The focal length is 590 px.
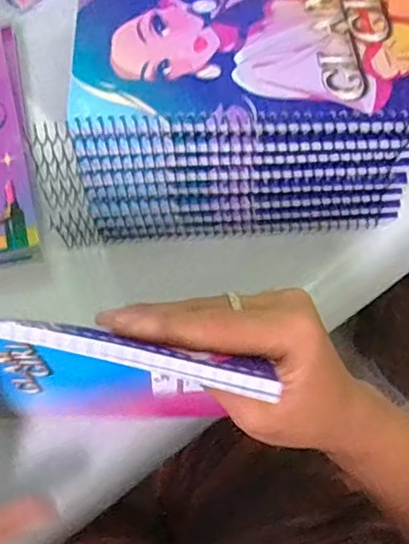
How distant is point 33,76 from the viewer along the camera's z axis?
0.466 m

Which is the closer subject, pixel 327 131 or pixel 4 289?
pixel 327 131

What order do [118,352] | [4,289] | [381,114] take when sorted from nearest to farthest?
[118,352] → [381,114] → [4,289]

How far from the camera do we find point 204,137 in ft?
1.126

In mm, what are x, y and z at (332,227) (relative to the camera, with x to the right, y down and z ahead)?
(84, -28, 410)

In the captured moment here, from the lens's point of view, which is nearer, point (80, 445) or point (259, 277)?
point (80, 445)

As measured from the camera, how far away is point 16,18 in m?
0.492

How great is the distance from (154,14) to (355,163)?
148mm

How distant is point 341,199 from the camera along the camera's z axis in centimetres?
39.0

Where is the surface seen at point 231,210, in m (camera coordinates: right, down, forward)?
(0.017, -0.039, 0.390)

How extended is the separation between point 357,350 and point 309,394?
0.976 meters

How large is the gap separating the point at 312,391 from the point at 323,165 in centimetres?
15.7

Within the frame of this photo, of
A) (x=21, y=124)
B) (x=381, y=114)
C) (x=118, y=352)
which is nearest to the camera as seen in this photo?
(x=118, y=352)

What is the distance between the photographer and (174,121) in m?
0.336

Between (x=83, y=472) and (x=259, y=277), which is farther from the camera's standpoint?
(x=259, y=277)

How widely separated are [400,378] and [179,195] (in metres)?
0.891

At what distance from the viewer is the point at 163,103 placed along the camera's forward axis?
341 mm

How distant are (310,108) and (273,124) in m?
0.021

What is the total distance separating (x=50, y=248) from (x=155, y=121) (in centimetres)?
11.7

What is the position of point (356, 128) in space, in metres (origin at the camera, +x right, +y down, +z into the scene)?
(0.082, -0.077, 0.341)

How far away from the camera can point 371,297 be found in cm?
45.4

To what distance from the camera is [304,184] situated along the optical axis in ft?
1.239

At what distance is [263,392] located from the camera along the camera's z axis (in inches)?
9.07
